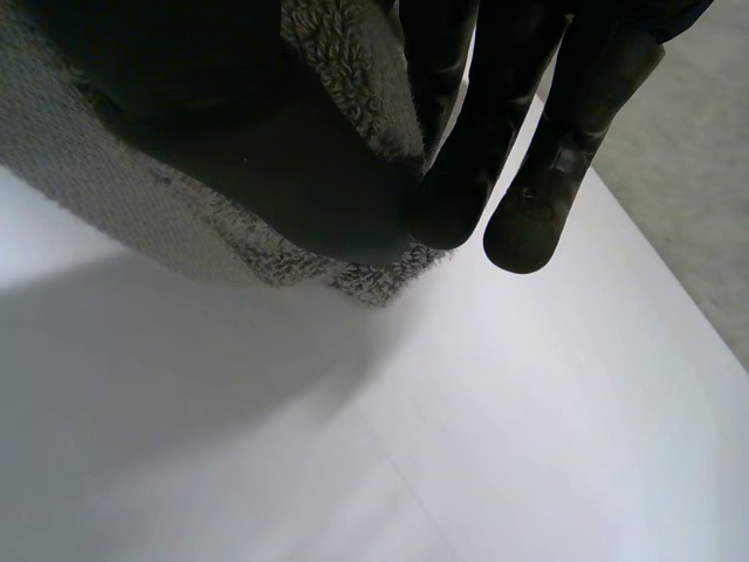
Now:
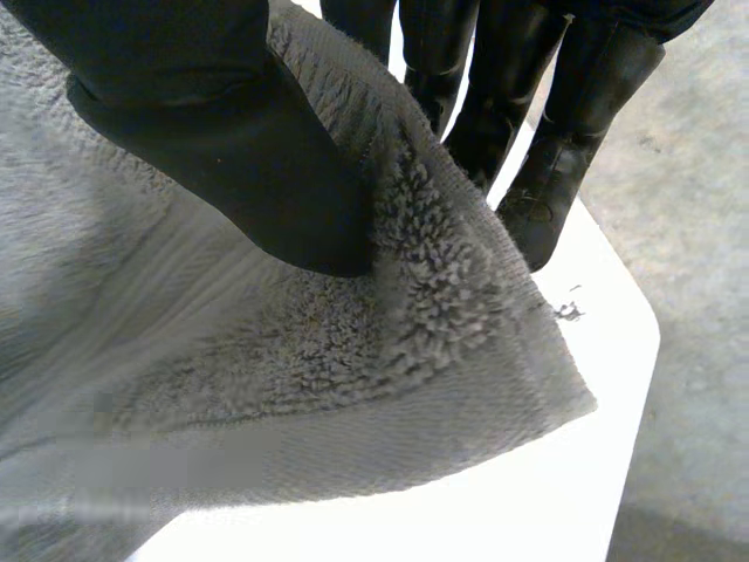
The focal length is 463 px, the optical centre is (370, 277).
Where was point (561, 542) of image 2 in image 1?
out of view
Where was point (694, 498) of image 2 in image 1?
out of view
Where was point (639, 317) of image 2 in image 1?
out of view
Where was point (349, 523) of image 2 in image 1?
out of view
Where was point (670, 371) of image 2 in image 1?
out of view
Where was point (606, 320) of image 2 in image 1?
[735, 412]
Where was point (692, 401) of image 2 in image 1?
out of view
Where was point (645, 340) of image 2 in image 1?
out of view
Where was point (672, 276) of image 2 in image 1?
out of view
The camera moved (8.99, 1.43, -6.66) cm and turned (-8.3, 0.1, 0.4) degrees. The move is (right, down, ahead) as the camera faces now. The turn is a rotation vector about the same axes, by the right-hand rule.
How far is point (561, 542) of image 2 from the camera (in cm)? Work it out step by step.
Same point in image 1: out of view, so can't triangulate
Depth ≈ 35.7 cm
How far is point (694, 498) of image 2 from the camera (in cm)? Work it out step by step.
Same point in image 1: out of view, so can't triangulate
Depth ≈ 74.3 cm
